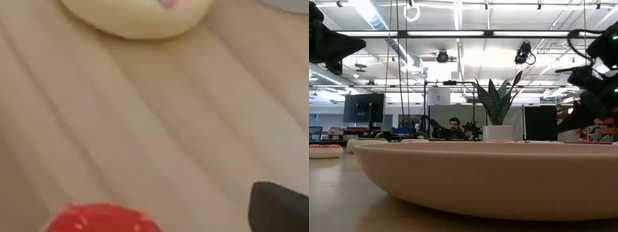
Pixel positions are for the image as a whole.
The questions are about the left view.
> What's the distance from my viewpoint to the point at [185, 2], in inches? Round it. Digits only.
8
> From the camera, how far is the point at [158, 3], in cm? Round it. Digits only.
21
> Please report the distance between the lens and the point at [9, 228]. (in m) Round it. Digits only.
0.16
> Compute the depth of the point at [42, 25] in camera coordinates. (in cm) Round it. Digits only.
22
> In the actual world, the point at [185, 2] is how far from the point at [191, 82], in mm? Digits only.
35
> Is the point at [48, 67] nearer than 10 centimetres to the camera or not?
No.
